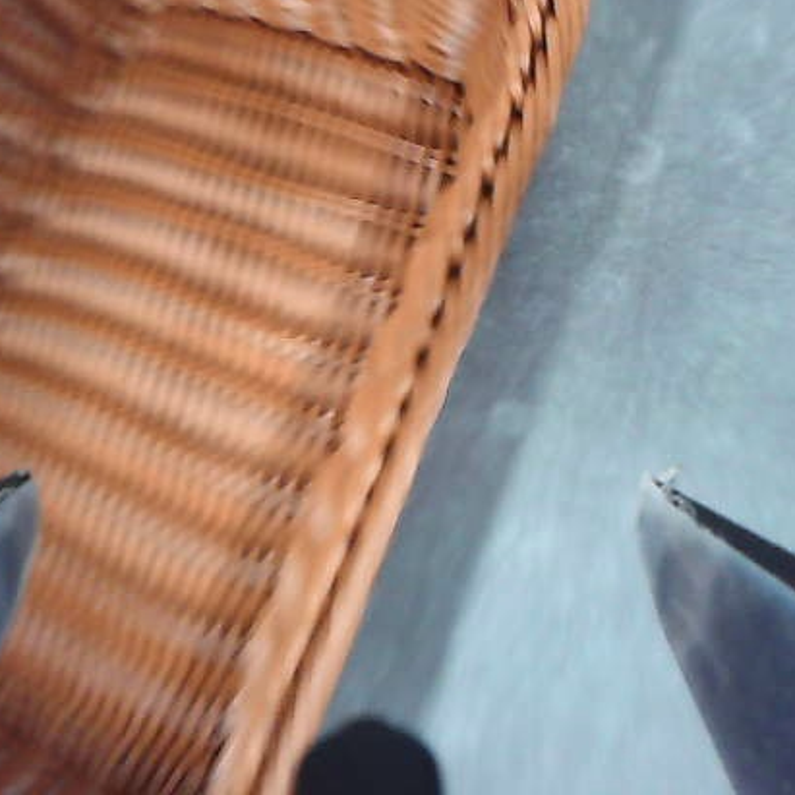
To grasp the wicker basket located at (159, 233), the jaws have to slide left.
The along-axis distance from the fingertips to the wicker basket works out to 16 cm.
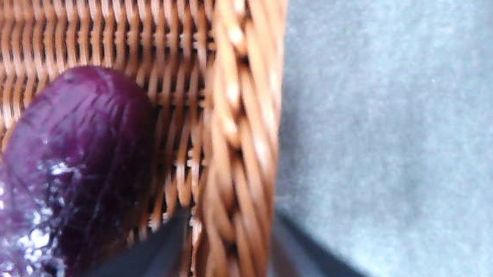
To grasp the basket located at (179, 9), the jaws have to slide left.
The along-axis distance from the fingertips to the basket works out to 4 cm.
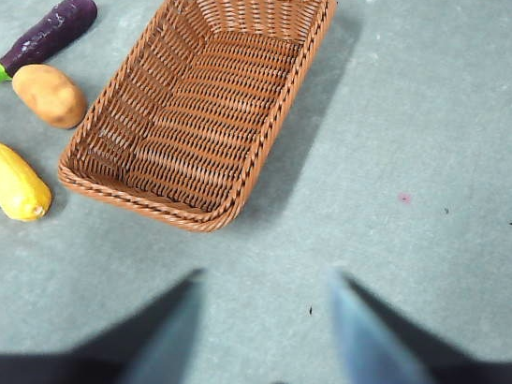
To grasp the wicker basket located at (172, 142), the jaws have to slide left.
The along-axis distance from the fingertips to the wicker basket works out to 32 cm.
